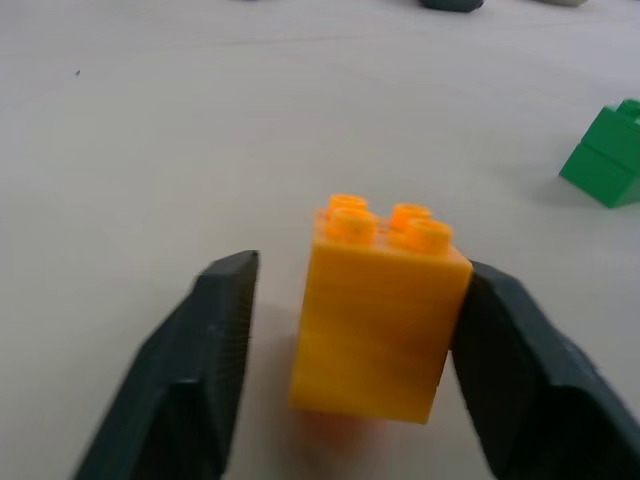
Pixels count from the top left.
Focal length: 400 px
<question>Before the grasp: does the orange cube fit within a 2 cm grip aperture?</question>
<answer>no</answer>
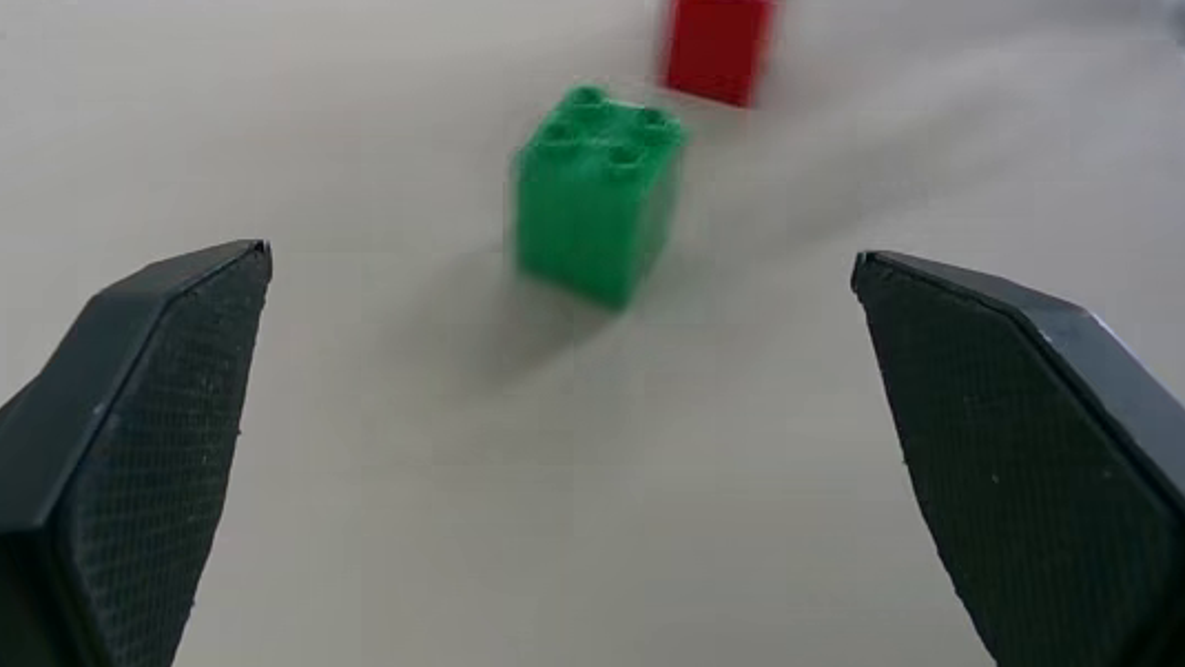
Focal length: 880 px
<question>Before the grasp: does the green cube fit within a 3 cm grip aperture?</question>
<answer>no</answer>
